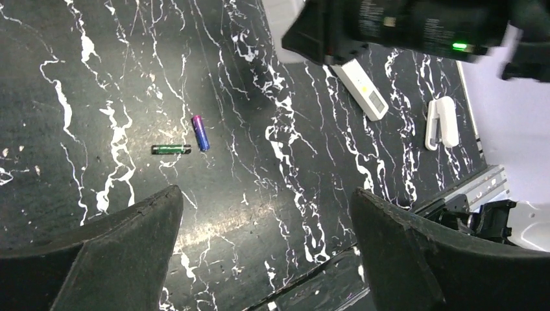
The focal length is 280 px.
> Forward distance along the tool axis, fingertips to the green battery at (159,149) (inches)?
about 5.0 inches
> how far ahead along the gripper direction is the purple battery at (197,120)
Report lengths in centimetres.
about 16.8 centimetres
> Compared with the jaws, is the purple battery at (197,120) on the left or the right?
left
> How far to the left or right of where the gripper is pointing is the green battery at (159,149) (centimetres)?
left 12.2 centimetres
